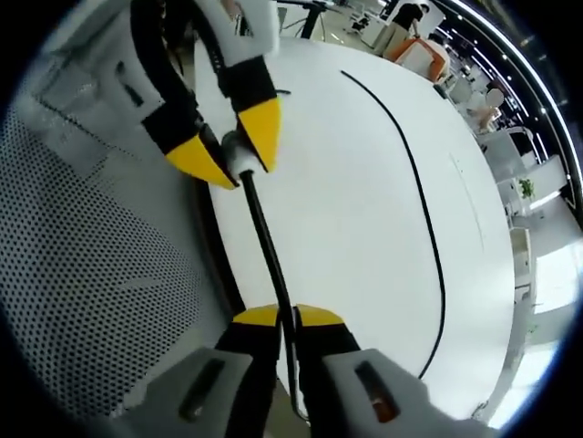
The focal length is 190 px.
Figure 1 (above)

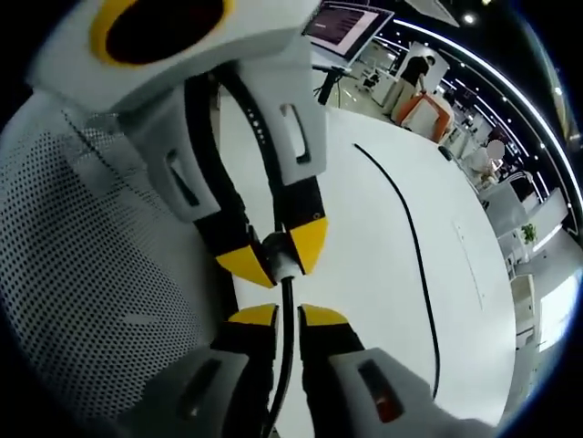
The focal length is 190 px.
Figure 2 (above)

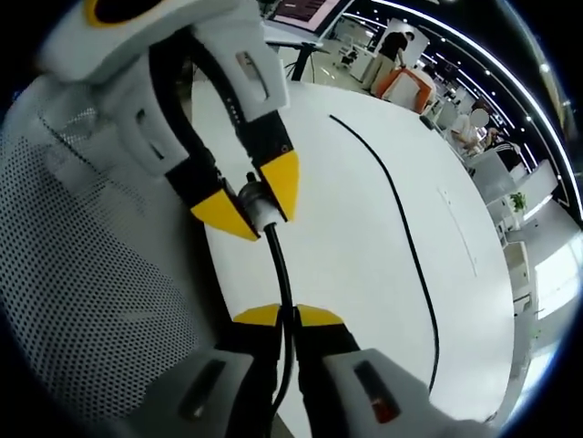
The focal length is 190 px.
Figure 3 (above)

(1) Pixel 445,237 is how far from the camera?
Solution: 13.3 inches
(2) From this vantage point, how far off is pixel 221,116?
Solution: 11.9 inches
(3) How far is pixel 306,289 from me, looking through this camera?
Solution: 8.2 inches
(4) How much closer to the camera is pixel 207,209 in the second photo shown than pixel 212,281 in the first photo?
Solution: 3.6 inches
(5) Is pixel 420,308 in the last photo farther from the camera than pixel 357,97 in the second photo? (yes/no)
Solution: no
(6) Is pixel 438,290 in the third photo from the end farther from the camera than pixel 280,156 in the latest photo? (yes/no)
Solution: yes
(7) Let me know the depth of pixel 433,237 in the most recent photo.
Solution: 12.7 inches
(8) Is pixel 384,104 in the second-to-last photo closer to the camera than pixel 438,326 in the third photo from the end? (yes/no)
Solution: no
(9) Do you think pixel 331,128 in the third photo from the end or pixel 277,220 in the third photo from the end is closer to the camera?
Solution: pixel 277,220 in the third photo from the end
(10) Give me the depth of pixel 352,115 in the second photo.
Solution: 21.0 inches
